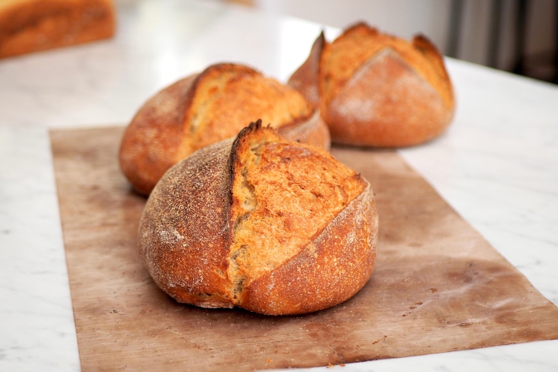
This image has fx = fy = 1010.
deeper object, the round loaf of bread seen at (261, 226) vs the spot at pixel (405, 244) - The spot at pixel (405, 244).
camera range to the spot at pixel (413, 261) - 947mm.
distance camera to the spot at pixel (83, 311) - 862mm.
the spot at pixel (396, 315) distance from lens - 858mm.
